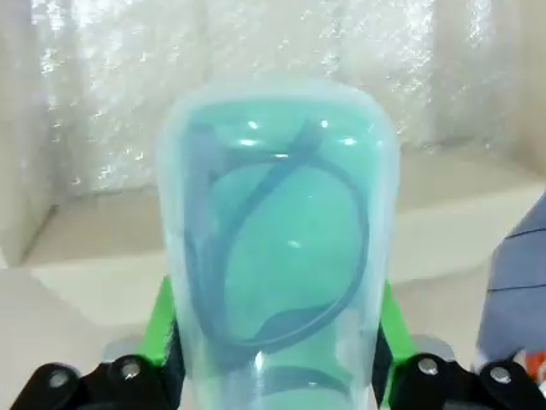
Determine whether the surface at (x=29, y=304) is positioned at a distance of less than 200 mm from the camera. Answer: No.
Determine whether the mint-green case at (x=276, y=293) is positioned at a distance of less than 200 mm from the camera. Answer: Yes.
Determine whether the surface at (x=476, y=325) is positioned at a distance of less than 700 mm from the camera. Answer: Yes.
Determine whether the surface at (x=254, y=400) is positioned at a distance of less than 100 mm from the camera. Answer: No.
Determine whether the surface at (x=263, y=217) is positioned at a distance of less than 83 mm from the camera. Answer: No.
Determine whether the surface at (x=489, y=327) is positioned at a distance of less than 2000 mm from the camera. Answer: Yes.
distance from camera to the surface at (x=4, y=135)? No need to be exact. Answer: ~256 mm.
